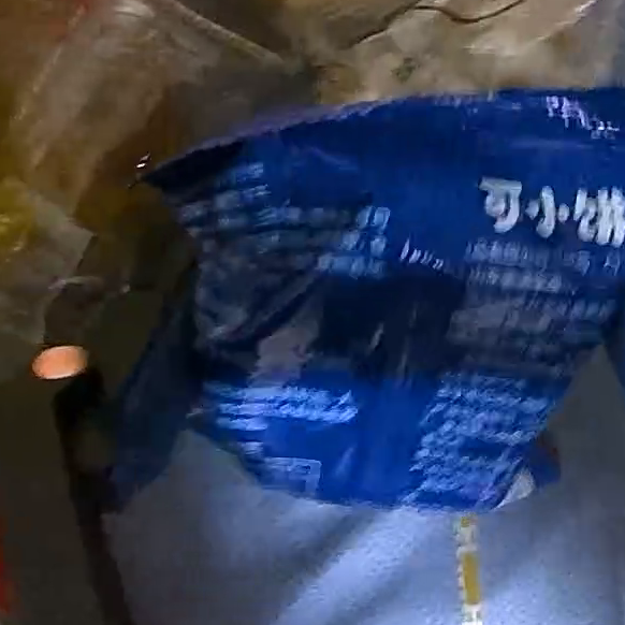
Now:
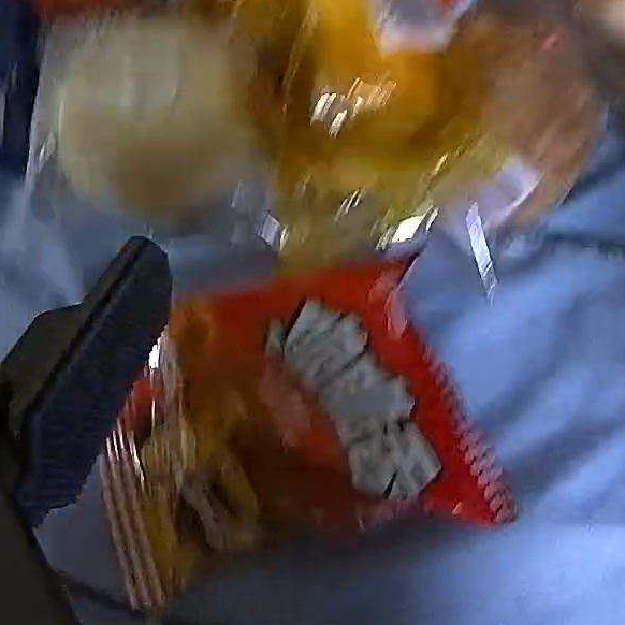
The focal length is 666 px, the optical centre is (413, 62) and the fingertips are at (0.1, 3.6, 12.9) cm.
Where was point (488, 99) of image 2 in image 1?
[10, 118]
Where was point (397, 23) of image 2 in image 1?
out of view
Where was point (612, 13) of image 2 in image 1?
out of view
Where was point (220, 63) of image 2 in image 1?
out of view
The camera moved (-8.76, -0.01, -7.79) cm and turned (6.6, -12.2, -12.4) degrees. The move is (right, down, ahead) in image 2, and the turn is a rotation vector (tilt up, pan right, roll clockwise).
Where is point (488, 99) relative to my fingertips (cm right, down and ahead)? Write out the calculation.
Match in image 1: (10, 118)
Lens distortion: too large to triangulate
Depth: about 21.2 cm
Right of the camera = (x - centre x) * depth / focal length = (488 - 413) * 21.2 / 666 = 2.4 cm
Down from the camera = (y - centre y) * depth / focal length = (99 - 62) * 21.2 / 666 = 1.2 cm
From the fingertips = (right, down, depth) - fingertips = (2.4, 1.2, 21.2) - (0.1, 3.6, 12.9) = (2.3, -2.4, 8.3) cm
Would the fingertips close on that exact spot? no
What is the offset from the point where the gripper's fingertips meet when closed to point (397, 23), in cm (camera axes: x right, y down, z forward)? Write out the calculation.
Match in image 1: out of view, so can't triangulate
Depth: about 18.0 cm
Right of the camera = (x - centre x) * depth / focal length = (397 - 413) * 18.0 / 666 = -0.4 cm
Down from the camera = (y - centre y) * depth / focal length = (23 - 62) * 18.0 / 666 = -1.1 cm
From the fingertips = (right, down, depth) - fingertips = (-0.4, -1.1, 18.0) - (0.1, 3.6, 12.9) = (-0.5, -4.7, 5.1) cm
Would the fingertips close on that exact spot? no
